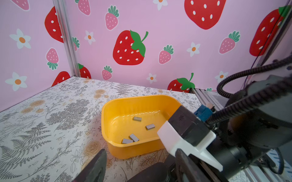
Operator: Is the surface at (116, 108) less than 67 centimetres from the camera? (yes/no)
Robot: Yes.
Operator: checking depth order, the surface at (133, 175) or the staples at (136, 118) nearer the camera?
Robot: The surface at (133, 175).
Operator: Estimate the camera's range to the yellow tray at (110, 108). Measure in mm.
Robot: ~314 millimetres.
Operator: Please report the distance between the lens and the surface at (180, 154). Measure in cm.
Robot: ~8.3 centimetres.
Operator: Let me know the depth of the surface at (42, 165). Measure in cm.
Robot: ~21.4 centimetres.
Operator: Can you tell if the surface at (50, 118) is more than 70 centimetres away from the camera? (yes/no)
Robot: No.
